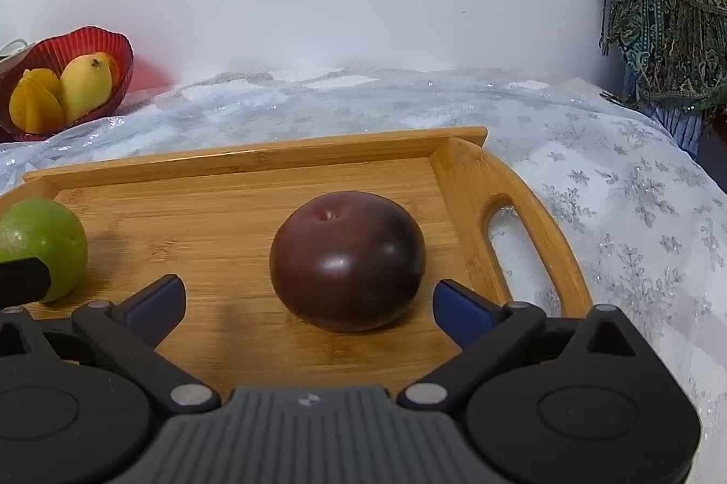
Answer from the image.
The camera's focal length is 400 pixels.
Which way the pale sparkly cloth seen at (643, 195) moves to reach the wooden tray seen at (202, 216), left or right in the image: left.
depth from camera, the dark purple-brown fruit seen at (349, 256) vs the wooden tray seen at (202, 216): closer
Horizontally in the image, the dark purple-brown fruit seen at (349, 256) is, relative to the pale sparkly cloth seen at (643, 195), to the left.
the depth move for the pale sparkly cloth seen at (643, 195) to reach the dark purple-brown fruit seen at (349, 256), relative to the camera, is closer
